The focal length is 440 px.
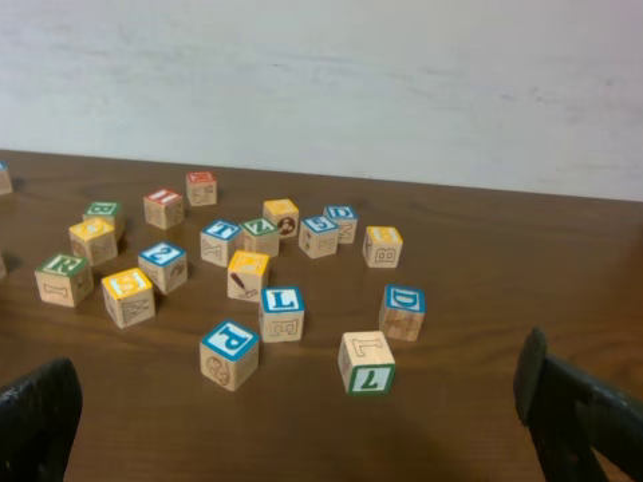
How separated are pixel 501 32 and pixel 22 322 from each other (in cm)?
59.0

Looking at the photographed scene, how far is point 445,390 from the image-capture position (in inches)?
12.46

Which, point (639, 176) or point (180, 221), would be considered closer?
point (180, 221)

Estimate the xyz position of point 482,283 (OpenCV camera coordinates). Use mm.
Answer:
(159, 42, 439)

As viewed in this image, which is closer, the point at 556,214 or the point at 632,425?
the point at 632,425

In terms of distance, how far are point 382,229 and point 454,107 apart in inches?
9.61

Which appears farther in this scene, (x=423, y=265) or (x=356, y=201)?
(x=356, y=201)

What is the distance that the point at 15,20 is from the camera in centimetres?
50.0

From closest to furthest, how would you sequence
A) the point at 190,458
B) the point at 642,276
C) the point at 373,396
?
the point at 190,458, the point at 373,396, the point at 642,276

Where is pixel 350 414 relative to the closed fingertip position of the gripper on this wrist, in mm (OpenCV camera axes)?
(25, 80, 194)

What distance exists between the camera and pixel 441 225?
533 mm

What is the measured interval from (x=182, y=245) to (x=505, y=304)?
0.32m

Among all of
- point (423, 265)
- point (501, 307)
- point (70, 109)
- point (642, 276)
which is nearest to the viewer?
point (501, 307)

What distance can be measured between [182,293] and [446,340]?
0.23m

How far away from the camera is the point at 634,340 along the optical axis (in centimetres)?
38.9

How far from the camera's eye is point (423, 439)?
279 mm

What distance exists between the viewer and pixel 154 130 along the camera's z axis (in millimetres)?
580

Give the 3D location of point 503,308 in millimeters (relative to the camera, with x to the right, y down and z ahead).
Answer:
(166, 62, 409)

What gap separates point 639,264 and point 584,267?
0.242 ft

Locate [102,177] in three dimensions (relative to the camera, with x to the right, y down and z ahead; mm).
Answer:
(-284, -82, 544)

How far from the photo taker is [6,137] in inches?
22.58

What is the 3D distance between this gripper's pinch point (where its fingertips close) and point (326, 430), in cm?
20.0

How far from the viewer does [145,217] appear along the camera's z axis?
46.9 centimetres

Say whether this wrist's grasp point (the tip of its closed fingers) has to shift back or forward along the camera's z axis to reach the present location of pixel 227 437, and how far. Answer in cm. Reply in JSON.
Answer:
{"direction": "forward", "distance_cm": 16.7}

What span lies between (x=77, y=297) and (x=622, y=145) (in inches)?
27.45

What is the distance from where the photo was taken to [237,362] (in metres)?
0.27

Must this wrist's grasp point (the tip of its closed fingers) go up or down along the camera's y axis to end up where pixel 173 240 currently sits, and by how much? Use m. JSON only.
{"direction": "up", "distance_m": 0.035}
